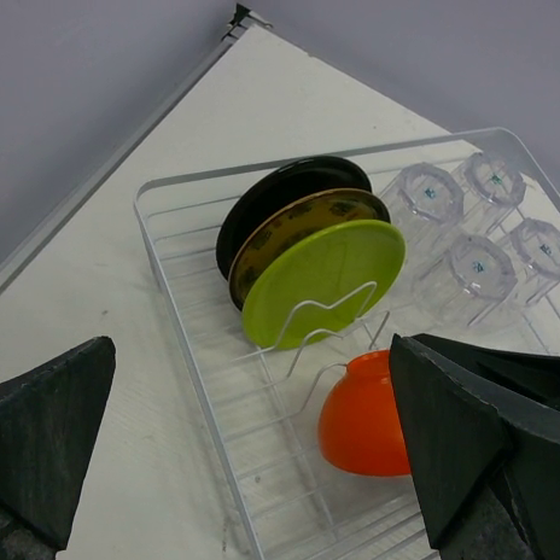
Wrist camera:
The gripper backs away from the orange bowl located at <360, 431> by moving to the left.
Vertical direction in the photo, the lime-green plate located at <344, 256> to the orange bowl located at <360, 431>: down.
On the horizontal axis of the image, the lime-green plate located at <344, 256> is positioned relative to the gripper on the right.
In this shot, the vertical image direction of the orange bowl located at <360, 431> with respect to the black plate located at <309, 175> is down.
